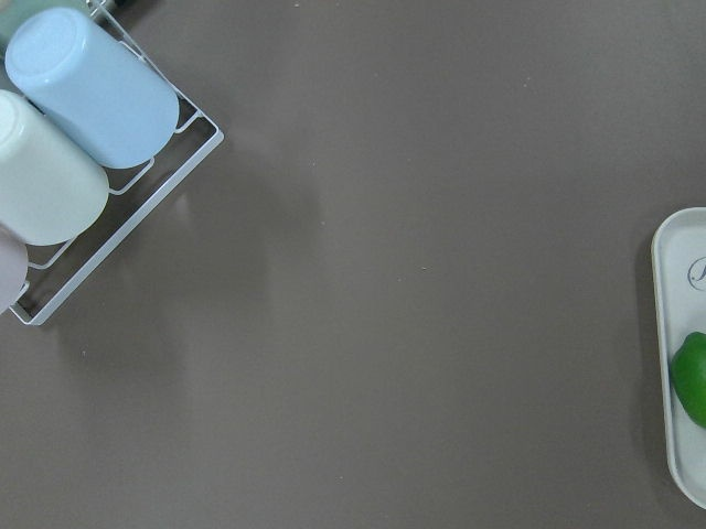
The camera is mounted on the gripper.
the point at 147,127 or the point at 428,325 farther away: The point at 428,325
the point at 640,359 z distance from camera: 0.385m
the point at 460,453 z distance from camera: 0.385m
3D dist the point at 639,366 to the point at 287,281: 0.277m
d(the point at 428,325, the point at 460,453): 0.098m
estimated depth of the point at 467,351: 0.397m
